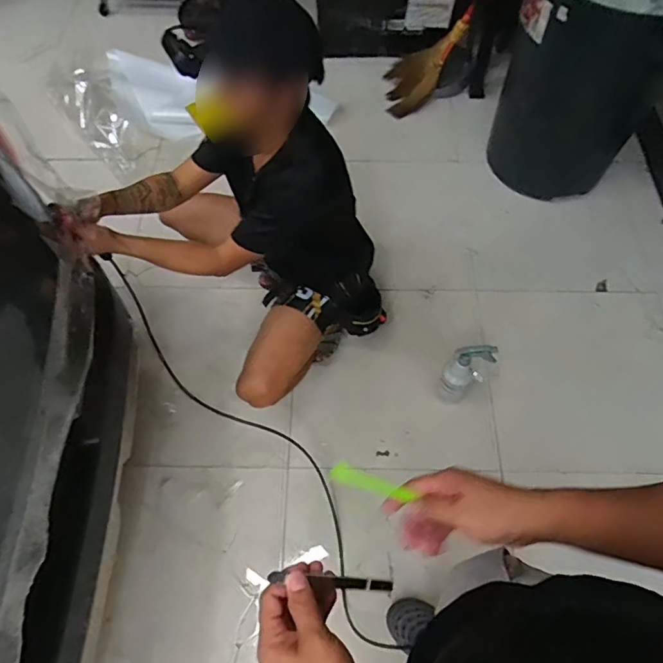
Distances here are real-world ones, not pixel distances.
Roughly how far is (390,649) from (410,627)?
0.07m

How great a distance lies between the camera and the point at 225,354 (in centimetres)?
159.5

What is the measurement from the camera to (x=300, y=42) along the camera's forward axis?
0.95 metres

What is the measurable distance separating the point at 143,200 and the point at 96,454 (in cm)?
56.4

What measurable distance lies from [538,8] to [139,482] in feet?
5.93

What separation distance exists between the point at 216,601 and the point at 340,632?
32.5 centimetres

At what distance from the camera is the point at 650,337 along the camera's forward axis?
4.886 feet

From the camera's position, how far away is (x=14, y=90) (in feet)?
6.87

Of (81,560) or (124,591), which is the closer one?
(81,560)

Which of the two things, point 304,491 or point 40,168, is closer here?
point 40,168

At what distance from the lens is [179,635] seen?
118.2 centimetres

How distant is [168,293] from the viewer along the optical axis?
5.358 ft

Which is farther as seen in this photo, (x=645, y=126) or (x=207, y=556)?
(x=645, y=126)

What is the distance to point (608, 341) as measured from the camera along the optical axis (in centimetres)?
150.8

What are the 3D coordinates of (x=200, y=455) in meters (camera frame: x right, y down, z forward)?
(-0.362, 0.342, 1.375)

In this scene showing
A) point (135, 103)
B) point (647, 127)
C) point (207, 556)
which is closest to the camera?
point (207, 556)

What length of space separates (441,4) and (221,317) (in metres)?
1.77

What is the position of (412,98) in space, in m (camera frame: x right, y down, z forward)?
(0.406, -1.173, 2.504)

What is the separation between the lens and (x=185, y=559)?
1267 millimetres

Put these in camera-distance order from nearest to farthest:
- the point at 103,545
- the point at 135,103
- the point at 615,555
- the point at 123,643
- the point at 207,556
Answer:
1. the point at 615,555
2. the point at 103,545
3. the point at 123,643
4. the point at 207,556
5. the point at 135,103

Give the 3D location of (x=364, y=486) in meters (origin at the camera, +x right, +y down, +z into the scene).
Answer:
(0.088, 0.410, 1.319)

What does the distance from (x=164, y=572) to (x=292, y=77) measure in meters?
1.19

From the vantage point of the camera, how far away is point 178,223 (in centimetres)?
142.3
